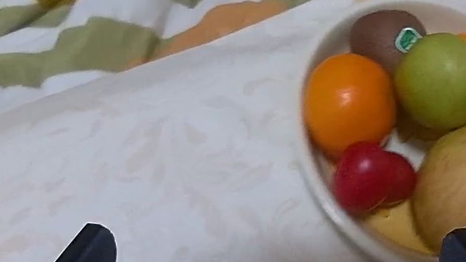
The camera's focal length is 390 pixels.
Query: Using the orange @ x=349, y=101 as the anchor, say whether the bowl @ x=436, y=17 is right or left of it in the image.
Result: right
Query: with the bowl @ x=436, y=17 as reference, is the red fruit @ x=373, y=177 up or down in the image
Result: down
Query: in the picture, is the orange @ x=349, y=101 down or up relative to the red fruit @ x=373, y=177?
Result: up
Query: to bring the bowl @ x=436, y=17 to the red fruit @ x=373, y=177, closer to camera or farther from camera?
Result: closer
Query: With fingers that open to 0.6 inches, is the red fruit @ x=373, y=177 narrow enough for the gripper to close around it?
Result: no
